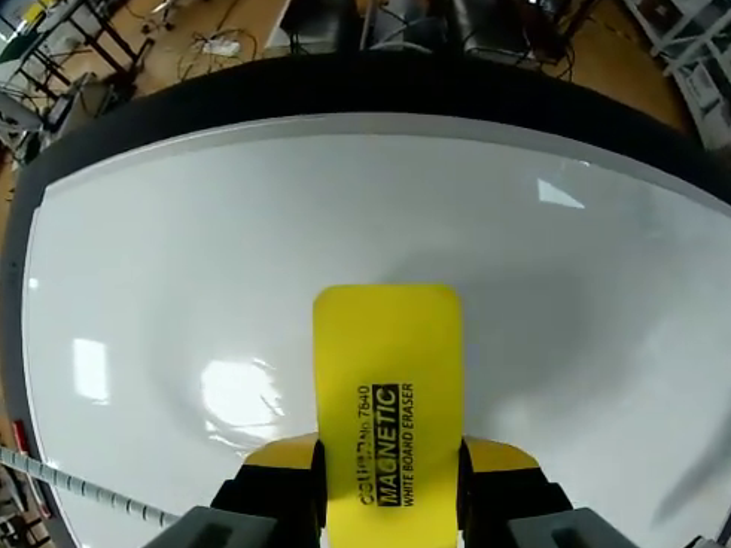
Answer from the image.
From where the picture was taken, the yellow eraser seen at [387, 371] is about 90 mm away.
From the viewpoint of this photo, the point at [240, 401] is 153 mm away.
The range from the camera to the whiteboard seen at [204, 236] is 168 mm.
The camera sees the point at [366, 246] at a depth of 161 mm.
